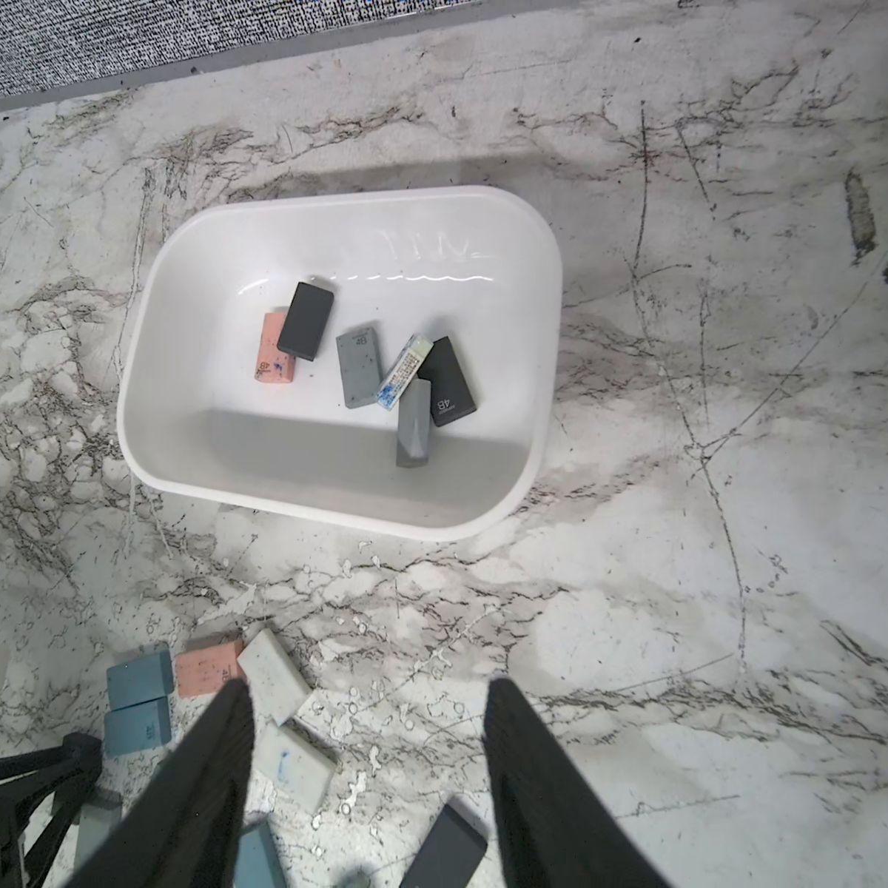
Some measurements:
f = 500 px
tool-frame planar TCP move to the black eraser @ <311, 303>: 0.041 m left, 0.012 m up
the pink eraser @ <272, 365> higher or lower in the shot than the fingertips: higher
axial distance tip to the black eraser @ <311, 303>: 0.261 m
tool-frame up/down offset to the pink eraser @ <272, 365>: 0.025 m down
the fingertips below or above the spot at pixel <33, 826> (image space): above
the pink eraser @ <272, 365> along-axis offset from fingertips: 0.254 m
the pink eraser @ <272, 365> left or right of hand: left
